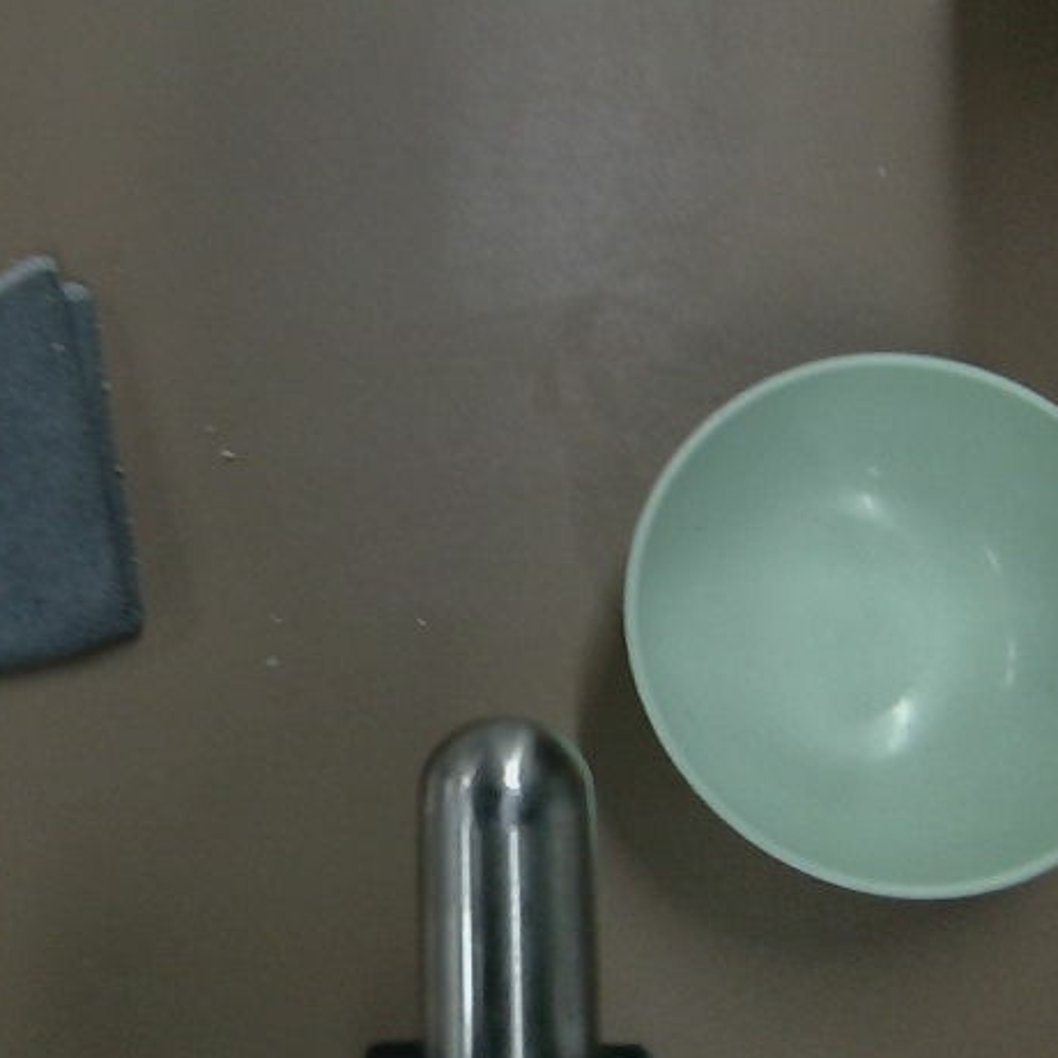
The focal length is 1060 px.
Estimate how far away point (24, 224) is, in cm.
35.3
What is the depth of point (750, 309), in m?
0.334
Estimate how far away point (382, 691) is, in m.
0.318
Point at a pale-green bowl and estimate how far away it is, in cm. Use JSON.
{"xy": [886, 589], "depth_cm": 30.9}
